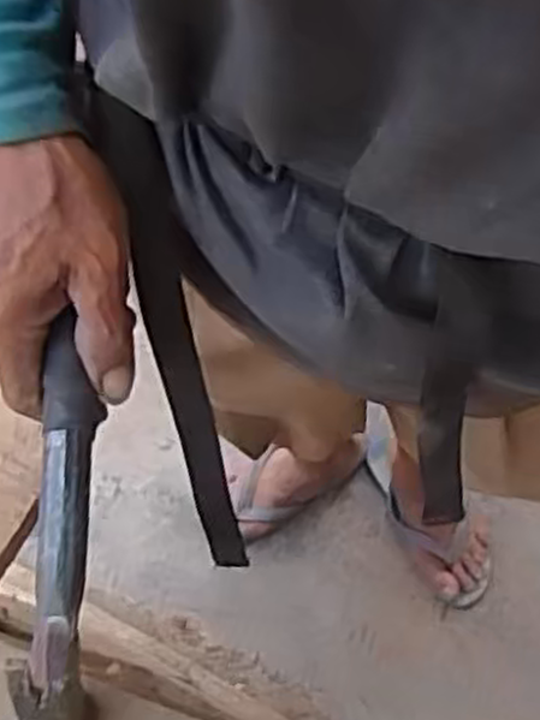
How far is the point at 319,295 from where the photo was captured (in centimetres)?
40.2

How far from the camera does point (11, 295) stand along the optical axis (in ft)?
1.357

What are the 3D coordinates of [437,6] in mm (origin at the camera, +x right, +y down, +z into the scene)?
(42, -87, 245)

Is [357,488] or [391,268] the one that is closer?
[391,268]

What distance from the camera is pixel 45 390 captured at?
0.434 metres

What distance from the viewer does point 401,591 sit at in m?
1.225

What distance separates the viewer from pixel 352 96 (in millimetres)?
299

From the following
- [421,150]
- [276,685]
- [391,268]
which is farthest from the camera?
[276,685]

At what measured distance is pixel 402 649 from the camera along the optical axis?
1199 millimetres

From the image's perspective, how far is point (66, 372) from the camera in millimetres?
434

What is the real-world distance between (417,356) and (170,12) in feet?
0.596

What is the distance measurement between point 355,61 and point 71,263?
178mm

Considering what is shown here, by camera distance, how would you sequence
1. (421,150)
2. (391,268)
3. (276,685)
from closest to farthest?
1. (421,150)
2. (391,268)
3. (276,685)

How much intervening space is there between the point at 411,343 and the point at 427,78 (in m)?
0.154

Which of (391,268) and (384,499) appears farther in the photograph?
(384,499)

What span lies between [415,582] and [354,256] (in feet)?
3.006

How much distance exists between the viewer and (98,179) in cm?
41.8

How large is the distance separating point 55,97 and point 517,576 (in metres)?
0.991

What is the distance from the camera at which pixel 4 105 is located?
0.412 metres

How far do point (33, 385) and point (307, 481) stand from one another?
34.03 inches

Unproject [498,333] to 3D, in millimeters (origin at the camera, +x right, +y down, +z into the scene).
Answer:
(99, -11, 404)

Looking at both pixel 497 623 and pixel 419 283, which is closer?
pixel 419 283

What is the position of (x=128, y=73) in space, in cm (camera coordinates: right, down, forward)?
(-5.2, -10.4, 36.3)
